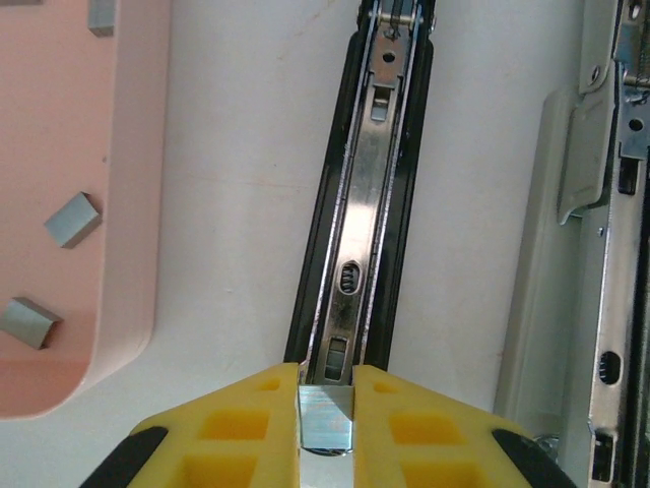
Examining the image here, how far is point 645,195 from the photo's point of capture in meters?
0.115

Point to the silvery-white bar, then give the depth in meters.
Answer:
(616, 275), 0.112 meters

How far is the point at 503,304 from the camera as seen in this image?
14.1cm

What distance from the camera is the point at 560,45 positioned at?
148 millimetres

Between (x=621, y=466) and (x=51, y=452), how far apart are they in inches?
7.47

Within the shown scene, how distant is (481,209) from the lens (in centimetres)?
14.5

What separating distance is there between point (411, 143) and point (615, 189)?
6.1cm

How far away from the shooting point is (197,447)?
0.059 m

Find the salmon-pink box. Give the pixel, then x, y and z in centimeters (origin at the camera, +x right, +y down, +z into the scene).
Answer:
[123, 203], at (-6.0, -1.2, 12.0)

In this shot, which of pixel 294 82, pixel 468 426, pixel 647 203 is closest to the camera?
pixel 468 426

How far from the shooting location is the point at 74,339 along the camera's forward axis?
0.152 meters

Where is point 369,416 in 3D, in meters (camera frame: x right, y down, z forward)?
(0.008, 0.029, 0.068)

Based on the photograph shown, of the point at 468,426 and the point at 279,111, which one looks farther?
the point at 279,111

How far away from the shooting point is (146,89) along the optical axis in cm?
13.7

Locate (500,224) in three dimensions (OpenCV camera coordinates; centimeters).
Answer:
(6.4, -0.7, 14.4)

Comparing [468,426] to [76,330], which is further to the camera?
[76,330]

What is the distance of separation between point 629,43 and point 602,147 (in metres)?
0.034

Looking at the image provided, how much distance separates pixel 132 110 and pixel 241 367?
0.095m

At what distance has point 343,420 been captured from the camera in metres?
0.096

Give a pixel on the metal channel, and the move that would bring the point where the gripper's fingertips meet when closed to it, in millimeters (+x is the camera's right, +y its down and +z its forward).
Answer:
[361, 203], offset (10, -46, 28)
